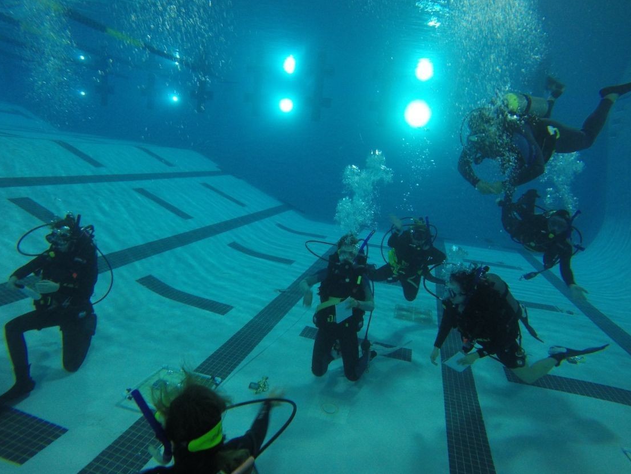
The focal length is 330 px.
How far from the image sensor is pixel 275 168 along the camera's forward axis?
65.8ft

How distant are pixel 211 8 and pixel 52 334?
21.0m

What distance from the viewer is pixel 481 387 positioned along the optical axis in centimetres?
444

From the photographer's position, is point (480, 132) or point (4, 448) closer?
point (4, 448)

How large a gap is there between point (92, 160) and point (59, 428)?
10635 millimetres

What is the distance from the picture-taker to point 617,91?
491cm

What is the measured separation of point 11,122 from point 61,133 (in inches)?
86.0

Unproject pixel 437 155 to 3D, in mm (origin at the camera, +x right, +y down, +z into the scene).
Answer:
(6793, -4505, 18141)

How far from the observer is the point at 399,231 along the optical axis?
6490 millimetres

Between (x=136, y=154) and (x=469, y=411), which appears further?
(x=136, y=154)

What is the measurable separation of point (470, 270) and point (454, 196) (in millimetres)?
15832

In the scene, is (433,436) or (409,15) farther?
(409,15)

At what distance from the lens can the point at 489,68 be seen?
1812cm

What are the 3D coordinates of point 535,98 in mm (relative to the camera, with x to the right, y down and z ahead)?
(3085, -1942, 4565)

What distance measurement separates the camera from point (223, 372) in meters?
4.37

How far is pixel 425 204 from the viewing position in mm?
18343

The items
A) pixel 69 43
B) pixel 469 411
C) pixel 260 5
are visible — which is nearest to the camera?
pixel 469 411

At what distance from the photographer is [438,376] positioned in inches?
182

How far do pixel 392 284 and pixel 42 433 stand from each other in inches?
281

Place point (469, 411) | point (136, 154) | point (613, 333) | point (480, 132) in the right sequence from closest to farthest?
point (469, 411)
point (480, 132)
point (613, 333)
point (136, 154)

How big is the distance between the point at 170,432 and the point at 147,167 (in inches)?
552

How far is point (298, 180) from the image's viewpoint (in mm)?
19696

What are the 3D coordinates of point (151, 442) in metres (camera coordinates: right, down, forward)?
(-1.63, 2.04, 3.28)
